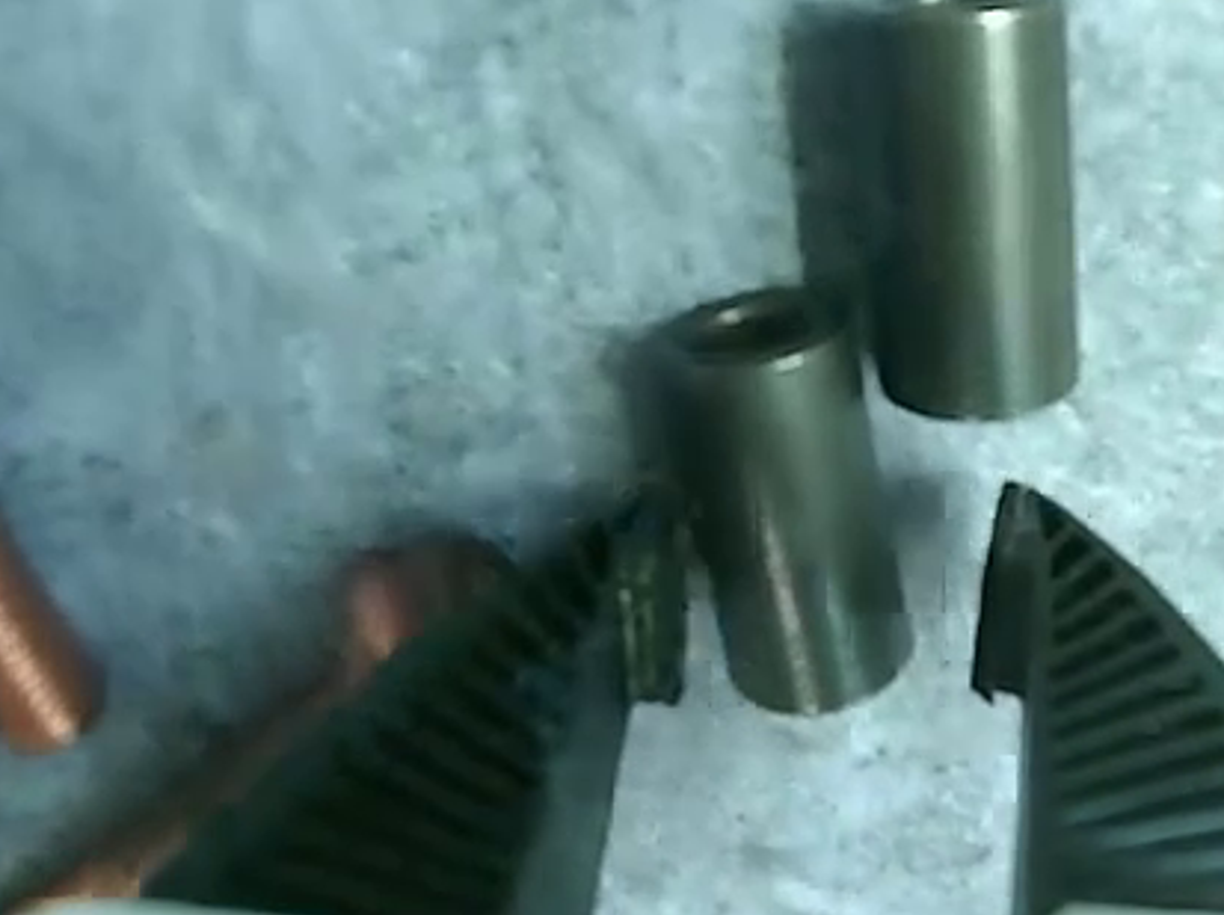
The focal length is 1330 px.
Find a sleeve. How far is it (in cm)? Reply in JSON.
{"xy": [783, 504], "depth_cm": 11.2}
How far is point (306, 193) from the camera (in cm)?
11.6
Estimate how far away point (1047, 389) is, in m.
0.111
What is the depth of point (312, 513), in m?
0.125
